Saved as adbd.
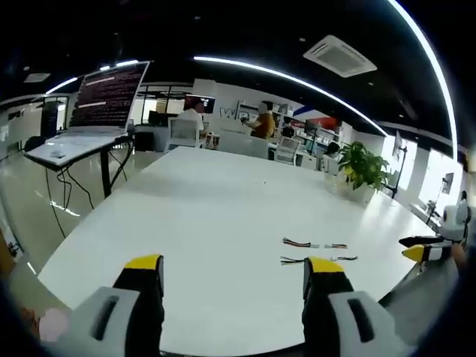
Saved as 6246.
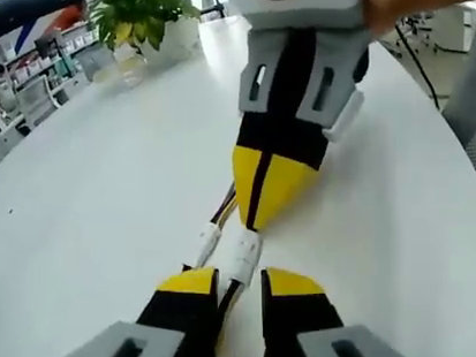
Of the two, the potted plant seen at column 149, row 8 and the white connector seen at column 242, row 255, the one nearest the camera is the white connector.
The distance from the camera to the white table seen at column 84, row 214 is 22.1 cm.
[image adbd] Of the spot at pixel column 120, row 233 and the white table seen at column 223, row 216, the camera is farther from the white table seen at column 223, row 216.
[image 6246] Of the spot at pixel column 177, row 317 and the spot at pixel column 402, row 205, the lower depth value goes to the spot at pixel column 177, row 317.
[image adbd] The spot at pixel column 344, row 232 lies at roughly 37.6 cm from the camera.
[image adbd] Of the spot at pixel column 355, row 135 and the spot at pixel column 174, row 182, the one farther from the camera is the spot at pixel column 355, row 135.
